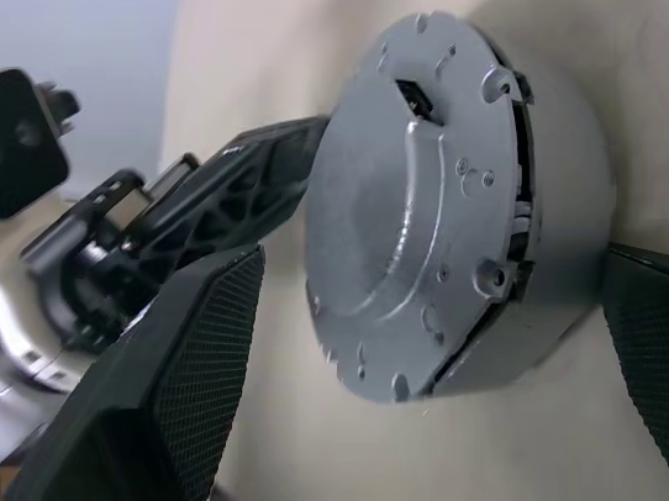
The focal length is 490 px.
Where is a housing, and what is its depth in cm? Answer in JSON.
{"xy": [562, 219], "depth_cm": 8.2}
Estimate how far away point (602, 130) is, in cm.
10.0
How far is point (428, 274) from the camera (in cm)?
9.1
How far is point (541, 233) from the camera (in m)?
0.08
